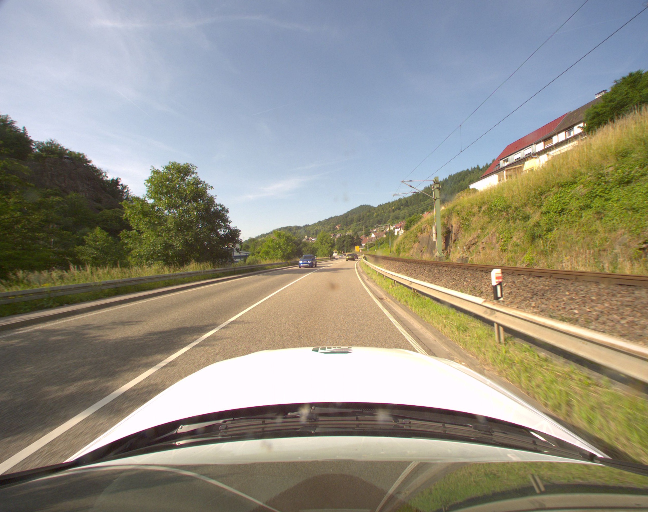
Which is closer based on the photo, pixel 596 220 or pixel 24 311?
pixel 24 311

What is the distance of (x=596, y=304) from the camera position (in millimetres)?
4015

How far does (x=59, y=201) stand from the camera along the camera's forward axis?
240ft

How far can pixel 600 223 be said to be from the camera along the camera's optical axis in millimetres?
9419

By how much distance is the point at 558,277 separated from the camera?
19.1 ft

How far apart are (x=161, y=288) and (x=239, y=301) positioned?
15.4 feet

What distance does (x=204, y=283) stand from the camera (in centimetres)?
1231

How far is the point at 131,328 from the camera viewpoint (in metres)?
4.99

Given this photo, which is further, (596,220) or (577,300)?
(596,220)

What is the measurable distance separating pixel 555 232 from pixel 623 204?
2.40 meters

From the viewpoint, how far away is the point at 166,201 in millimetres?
16649

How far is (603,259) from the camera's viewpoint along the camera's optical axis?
9006 millimetres

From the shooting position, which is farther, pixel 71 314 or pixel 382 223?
pixel 382 223

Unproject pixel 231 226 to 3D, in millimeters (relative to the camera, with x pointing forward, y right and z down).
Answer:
(22023, -8807, -2506)

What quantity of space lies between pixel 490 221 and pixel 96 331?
19.7m

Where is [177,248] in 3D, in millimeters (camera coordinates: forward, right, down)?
(16464, -10254, -376)

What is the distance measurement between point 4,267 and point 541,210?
32.5 m

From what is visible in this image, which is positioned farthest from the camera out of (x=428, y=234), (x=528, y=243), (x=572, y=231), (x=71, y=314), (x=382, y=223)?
(x=382, y=223)

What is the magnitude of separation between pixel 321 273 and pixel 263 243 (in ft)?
65.4

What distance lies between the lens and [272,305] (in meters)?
7.15

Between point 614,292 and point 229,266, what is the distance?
19.7 metres

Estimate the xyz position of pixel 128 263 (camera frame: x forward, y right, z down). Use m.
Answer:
(28.84, -23.85, 1.04)

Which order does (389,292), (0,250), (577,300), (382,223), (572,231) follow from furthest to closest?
(382,223)
(0,250)
(572,231)
(389,292)
(577,300)
